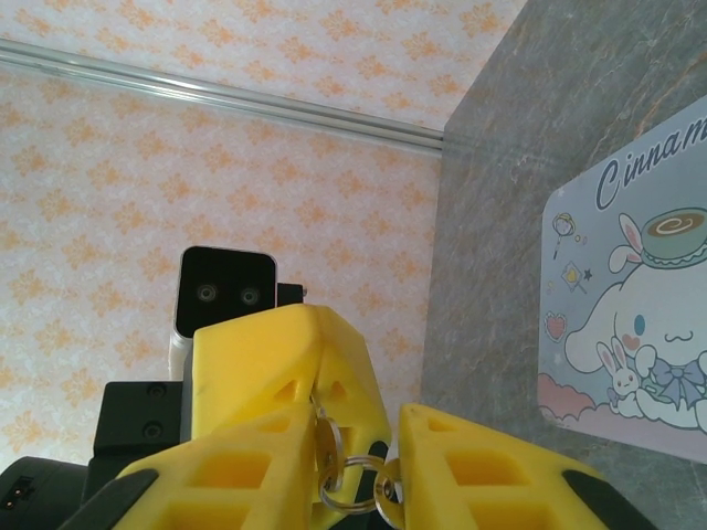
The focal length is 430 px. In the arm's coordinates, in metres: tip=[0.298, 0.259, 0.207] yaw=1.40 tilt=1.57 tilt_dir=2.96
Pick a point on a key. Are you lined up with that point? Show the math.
Key: pixel (324, 440)
Spot straight below the gripper: (359, 423)
Offset right in the picture ~ -0.004 m
Offset up in the picture ~ -0.003 m
Picture right, in the arm's axes = (cos(yaw), sin(yaw)) = (cos(1.40), sin(1.40)) = (0.170, 0.985)
Picture up, in the arm's axes = (-sin(yaw), cos(yaw)) = (-0.985, 0.170)
Move = offset right * picture right + offset up * picture up = -0.004 * (0.170, 0.985) + (-0.003) * (-0.985, 0.170) = (0.002, -0.004) m
Goal = tip + move = (0.298, 0.259) + (0.002, -0.004) = (0.300, 0.255) m
Distance to move = sqrt(0.002**2 + (-0.004)**2) = 0.004 m
Lined up (within 0.02 m)? 0.004 < 0.02, so yes
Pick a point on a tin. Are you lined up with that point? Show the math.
Tin: pixel (619, 320)
Spot straight below the gripper: (359, 423)
Offset right in the picture ~ -0.006 m (measured parallel to the ground, though from here the point appears right of the landing spot)
Offset up in the picture ~ 0.085 m
Picture right, in the arm's axes = (cos(yaw), sin(yaw)) = (cos(1.40), sin(1.40)) = (0.170, 0.985)
Picture up, in the arm's axes = (-sin(yaw), cos(yaw)) = (-0.985, 0.170)
Move = offset right * picture right + offset up * picture up = -0.006 * (0.170, 0.985) + 0.085 * (-0.985, 0.170) = (-0.085, 0.009) m
Goal = tip + move = (0.298, 0.259) + (-0.085, 0.009) = (0.213, 0.268) m
Distance to move = sqrt((-0.085)**2 + 0.009**2) = 0.085 m
Lined up (within 0.02 m)? 0.085 >= 0.02, so no
